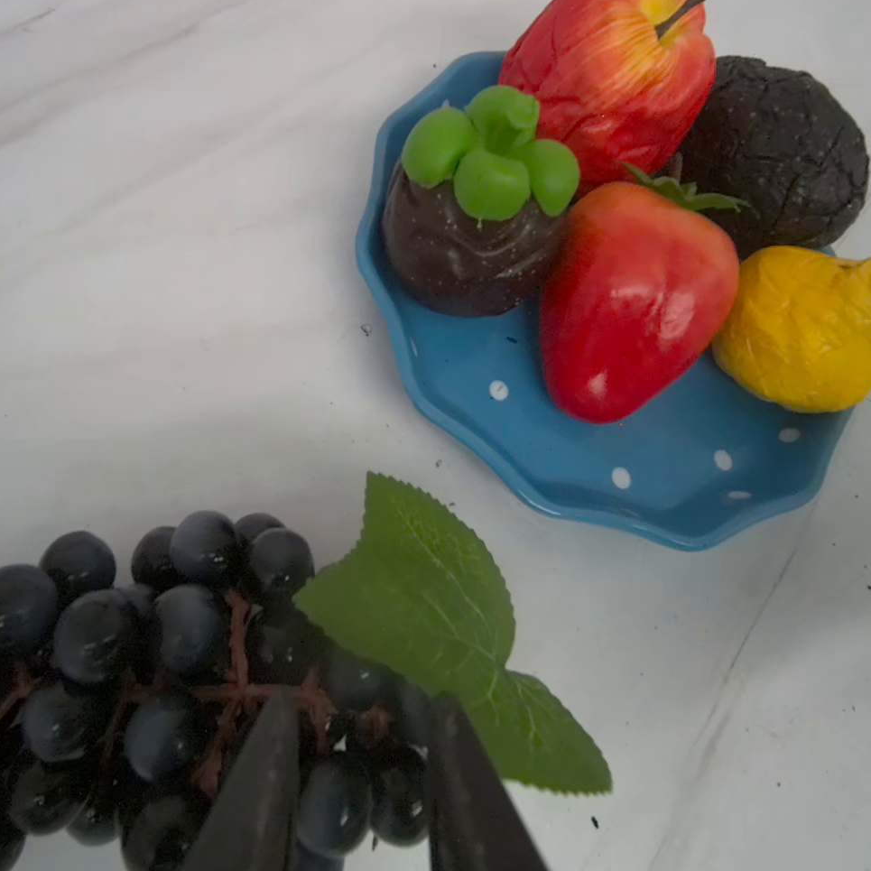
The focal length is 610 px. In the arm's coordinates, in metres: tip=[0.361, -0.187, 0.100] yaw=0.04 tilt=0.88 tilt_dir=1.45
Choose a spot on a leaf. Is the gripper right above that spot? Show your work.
Leaf: pixel (544, 753)
Spot straight below the gripper: (332, 712)
Offset right in the image ≈ 0.034 m
Offset up in the image ≈ -0.005 m
Image right, in the arm's axes = (cos(yaw), sin(yaw)) = (cos(0.04), sin(0.04)) = (0.999, 0.040)
Image up, in the arm's axes = (-sin(yaw), cos(yaw)) = (-0.040, 0.999)
Move = offset right × image right + offset up × image up = 0.034 × (0.999, 0.040) + (-0.005) × (-0.040, 0.999) = (0.034, -0.004) m
Target = tip + move = (0.361, -0.187) + (0.034, -0.004) = (0.395, -0.191) m
Distance to move = √(0.034² + (-0.004)²) = 0.034 m
Lined up (within 0.02 m)? 0.034 ≥ 0.02, so no
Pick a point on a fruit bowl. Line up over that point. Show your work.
Fruit bowl: pixel (712, 459)
Spot straight below the gripper: (332, 712)
Offset right in the image ≈ 0.144 m
Offset up in the image ≈ 0.071 m
Image right, in the arm's axes = (cos(yaw), sin(yaw)) = (cos(0.04), sin(0.04)) = (0.999, 0.040)
Image up, in the arm's axes = (-sin(yaw), cos(yaw)) = (-0.040, 0.999)
Move = offset right × image right + offset up × image up = 0.144 × (0.999, 0.040) + 0.071 × (-0.040, 0.999) = (0.141, 0.077) m
Target = tip + move = (0.361, -0.187) + (0.141, 0.077) = (0.502, -0.110) m
Distance to move = √(0.141² + 0.077²) = 0.161 m
Lined up before the move (within 0.02 m)? 0.161 ≥ 0.02, so no
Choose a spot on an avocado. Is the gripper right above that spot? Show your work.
Avocado: pixel (773, 147)
Spot straight below the gripper: (332, 712)
Offset right in the image ≈ 0.147 m
Offset up in the image ≈ 0.159 m
Image right, in the arm's axes = (cos(yaw), sin(yaw)) = (cos(0.04), sin(0.04)) = (0.999, 0.040)
Image up, in the arm's axes = (-sin(yaw), cos(yaw)) = (-0.040, 0.999)
Move = offset right × image right + offset up × image up = 0.147 × (0.999, 0.040) + 0.159 × (-0.040, 0.999) = (0.140, 0.165) m
Target = tip + move = (0.361, -0.187) + (0.140, 0.165) = (0.501, -0.022) m
Distance to move = √(0.140² + 0.165²) = 0.216 m
Lined up (within 0.02 m)? 0.216 ≥ 0.02, so no
